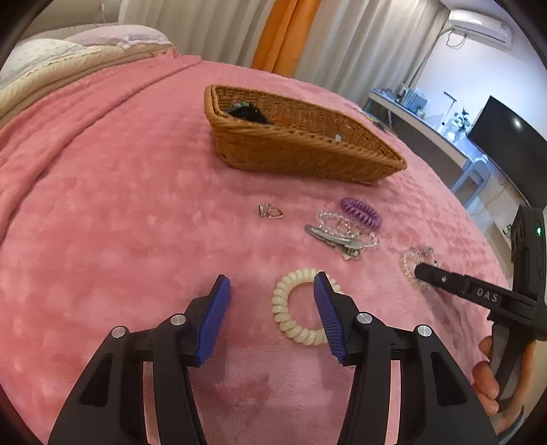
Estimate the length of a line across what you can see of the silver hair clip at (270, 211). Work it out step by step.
Real size ≈ 2.1 cm
Opposite edges: (258, 211), (281, 211)
Size in pixels = 281 − 258 = 23 px
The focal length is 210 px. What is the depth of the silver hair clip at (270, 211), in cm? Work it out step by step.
Depth = focal length × real size ÷ size in pixels = 210 × 2.1 ÷ 23 = 19.2 cm
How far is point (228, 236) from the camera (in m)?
0.157
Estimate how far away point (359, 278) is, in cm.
16.6
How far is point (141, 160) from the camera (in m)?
0.185
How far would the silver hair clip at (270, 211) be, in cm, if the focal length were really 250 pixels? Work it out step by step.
Depth = focal length × real size ÷ size in pixels = 250 × 2.1 ÷ 23 = 22.8 cm
